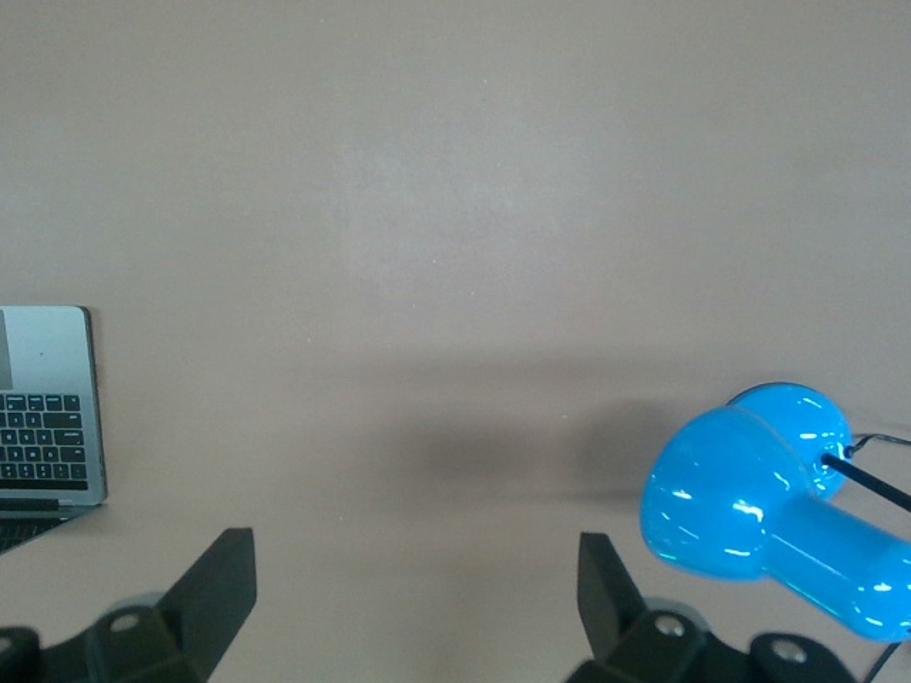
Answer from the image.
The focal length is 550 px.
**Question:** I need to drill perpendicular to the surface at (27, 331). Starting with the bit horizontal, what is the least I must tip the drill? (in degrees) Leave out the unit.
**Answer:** 89

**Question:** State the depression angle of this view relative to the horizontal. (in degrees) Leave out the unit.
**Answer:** 82

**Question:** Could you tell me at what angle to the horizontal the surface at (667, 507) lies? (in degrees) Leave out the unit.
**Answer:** 36

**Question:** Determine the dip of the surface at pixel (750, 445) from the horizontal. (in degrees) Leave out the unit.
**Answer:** 53

